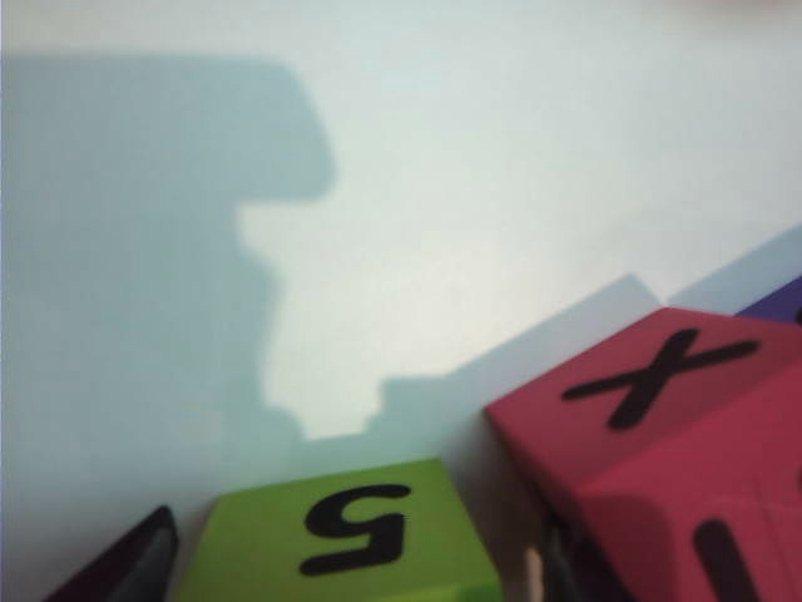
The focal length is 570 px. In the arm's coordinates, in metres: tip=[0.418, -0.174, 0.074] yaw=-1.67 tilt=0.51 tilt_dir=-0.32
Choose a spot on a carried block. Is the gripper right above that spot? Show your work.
Carried block: at (377, 533)
Where the gripper would land: (355, 525)
Offset right in the image ~ 0.004 m
Offset up in the image ~ -0.004 m
Image right, in the arm's axes = (cos(yaw), sin(yaw)) = (cos(-1.67), sin(-1.67)) = (-0.099, -0.995)
Image up, in the arm's axes = (-sin(yaw), cos(yaw)) = (0.995, -0.099)
Move = offset right * image right + offset up * image up = 0.004 * (-0.099, -0.995) + (-0.004) * (0.995, -0.099) = (-0.004, -0.004) m
Goal = tip + move = (0.418, -0.174) + (-0.004, -0.004) = (0.414, -0.178) m
Length of the move = sqrt((-0.004)**2 + (-0.004)**2) = 0.006 m
Lined up (within 0.02 m)? 0.006 < 0.02, so yes
